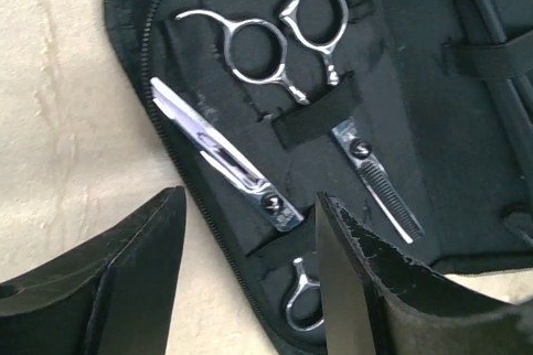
Which way should I jog the tool to line it up with the slim black hair clip at (486, 8), left or right?
Answer:
right
Is the gripper going to be short of the slim black hair clip at (486, 8) even after moving 4.6 centimetres in the direction it points?
Answer:
yes
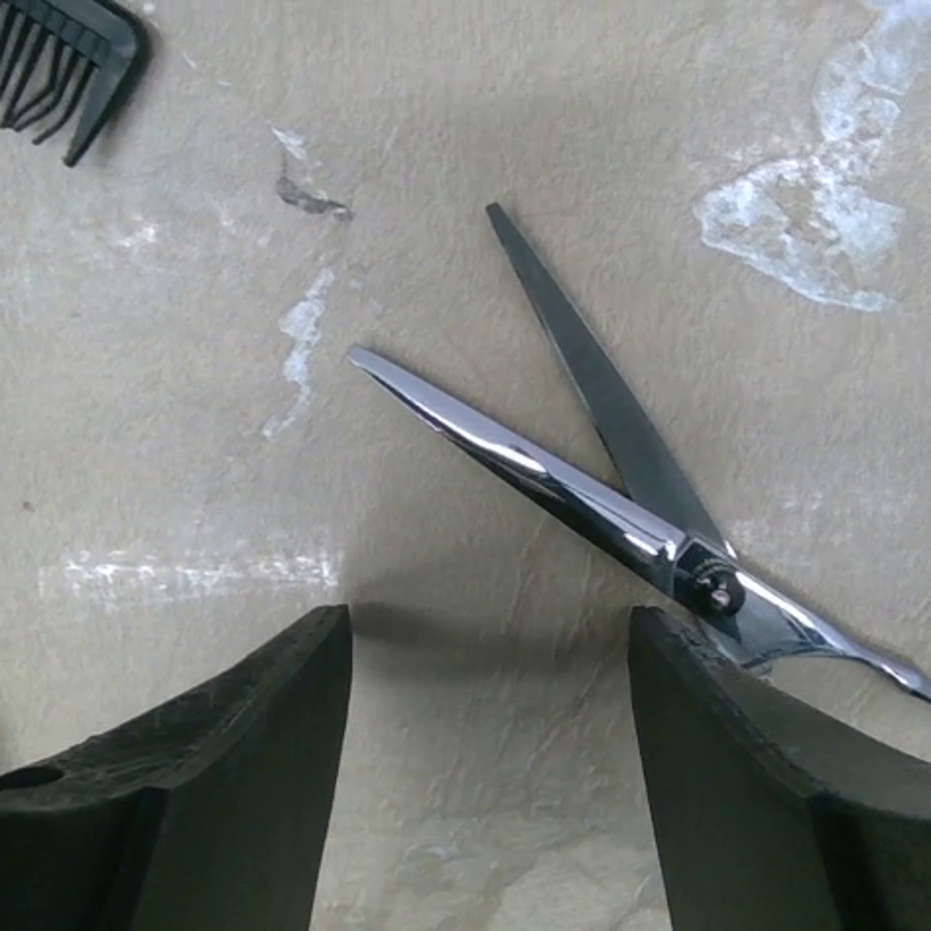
Which way should I jog the tool to line it up with the black comb at (12, 50), left or right?
Answer:
left
Is the gripper going to be short of the black comb at (12, 50) even after moving 10 centimetres in the direction it points?
Answer:
no
